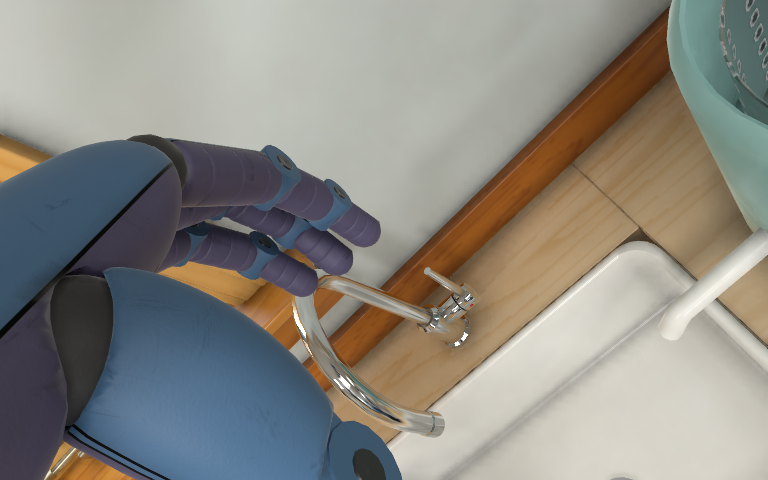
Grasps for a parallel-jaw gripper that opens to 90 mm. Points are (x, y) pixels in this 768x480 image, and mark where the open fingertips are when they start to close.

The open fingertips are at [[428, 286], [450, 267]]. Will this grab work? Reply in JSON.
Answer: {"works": true}

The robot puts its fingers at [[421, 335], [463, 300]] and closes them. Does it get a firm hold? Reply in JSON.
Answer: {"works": false, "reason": "misses"}

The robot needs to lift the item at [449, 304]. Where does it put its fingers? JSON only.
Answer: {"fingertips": [[408, 307], [448, 273]]}

